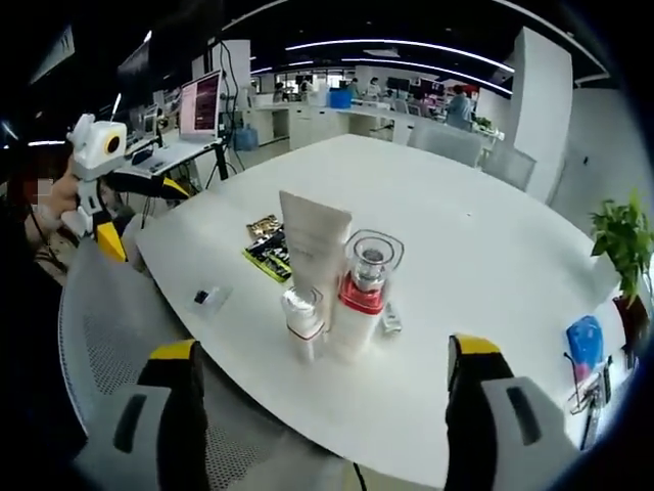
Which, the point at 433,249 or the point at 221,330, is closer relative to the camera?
the point at 221,330

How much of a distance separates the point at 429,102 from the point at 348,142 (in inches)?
151.32

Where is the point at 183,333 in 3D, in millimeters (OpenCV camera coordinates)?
(-207, 130, 245)

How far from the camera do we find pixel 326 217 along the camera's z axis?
0.465ft

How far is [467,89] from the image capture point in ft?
9.963

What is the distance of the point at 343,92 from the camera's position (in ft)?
7.631

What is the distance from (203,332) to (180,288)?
0.351 feet

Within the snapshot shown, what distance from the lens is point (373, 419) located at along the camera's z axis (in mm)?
174

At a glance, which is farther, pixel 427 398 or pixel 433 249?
pixel 433 249

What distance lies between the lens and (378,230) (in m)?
0.426

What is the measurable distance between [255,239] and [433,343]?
13.85 inches

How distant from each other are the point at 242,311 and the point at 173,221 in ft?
1.200

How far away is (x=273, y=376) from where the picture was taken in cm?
21.4

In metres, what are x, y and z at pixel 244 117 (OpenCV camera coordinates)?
(-1.363, -2.163, 2.999)

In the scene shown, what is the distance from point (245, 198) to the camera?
527mm

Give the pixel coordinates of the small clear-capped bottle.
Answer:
(302, 325)

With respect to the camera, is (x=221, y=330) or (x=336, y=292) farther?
(x=221, y=330)

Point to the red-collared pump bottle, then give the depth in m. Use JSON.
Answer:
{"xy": [363, 297], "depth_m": 0.153}

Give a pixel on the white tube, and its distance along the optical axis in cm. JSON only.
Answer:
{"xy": [313, 251], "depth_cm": 16.3}

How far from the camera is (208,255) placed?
0.368m
